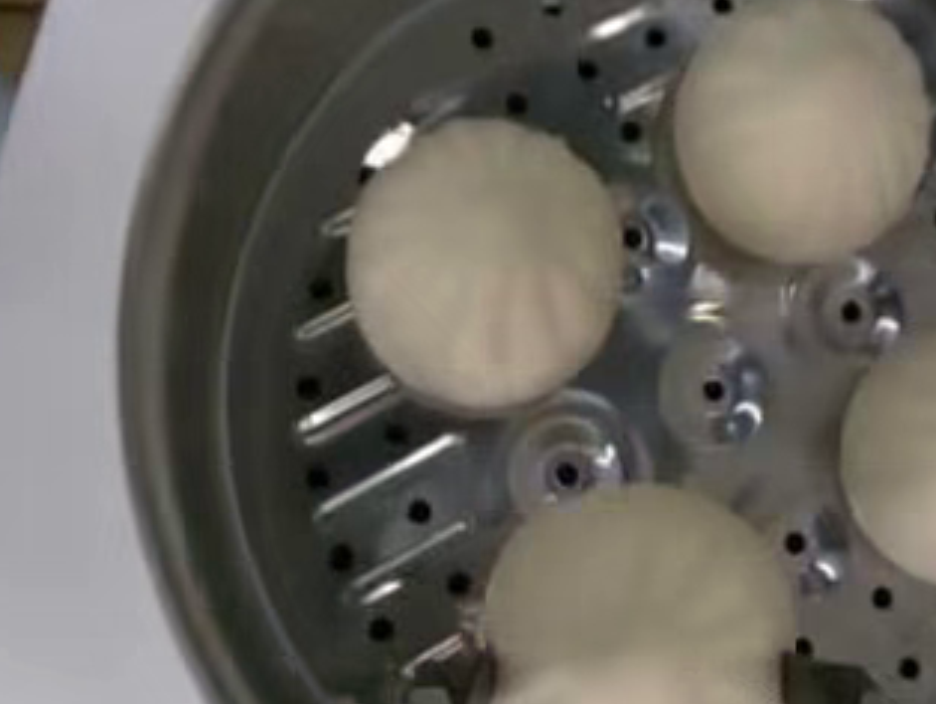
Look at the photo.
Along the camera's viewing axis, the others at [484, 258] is 248 mm out.
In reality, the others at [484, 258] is 77 mm wide.
